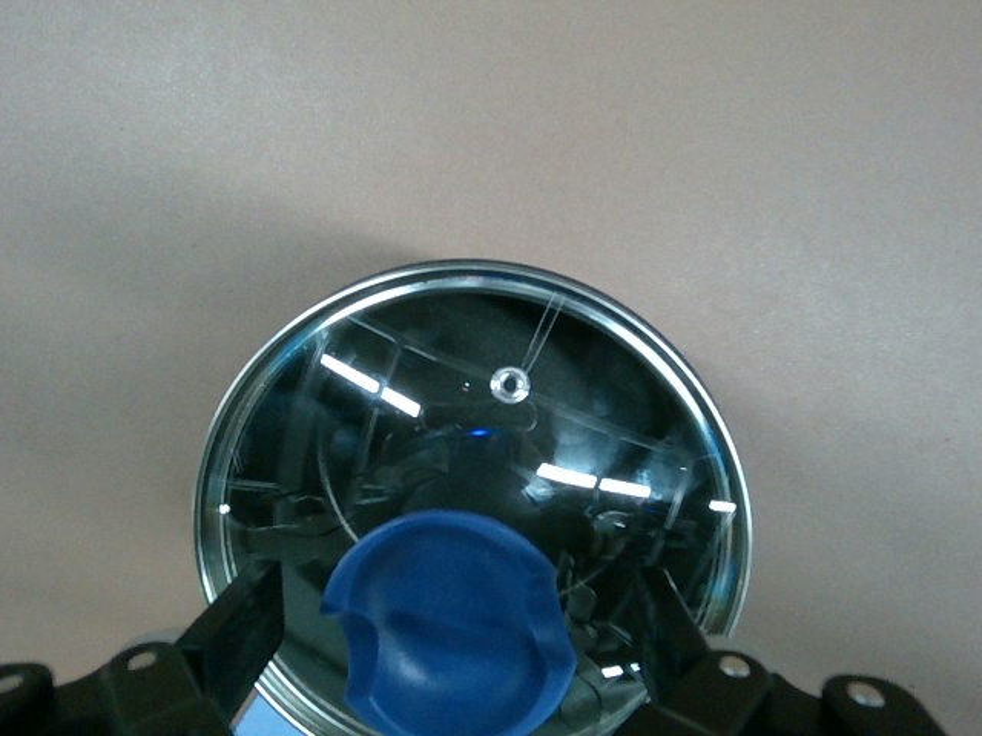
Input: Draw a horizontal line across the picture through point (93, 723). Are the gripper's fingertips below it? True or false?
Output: False.
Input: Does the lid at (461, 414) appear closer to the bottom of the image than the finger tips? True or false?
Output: False.
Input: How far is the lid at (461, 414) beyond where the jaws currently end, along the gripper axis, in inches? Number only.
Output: 1.9
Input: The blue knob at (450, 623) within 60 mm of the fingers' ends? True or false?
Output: True.
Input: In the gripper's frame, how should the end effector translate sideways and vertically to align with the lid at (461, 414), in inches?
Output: left 0.1; up 1.7
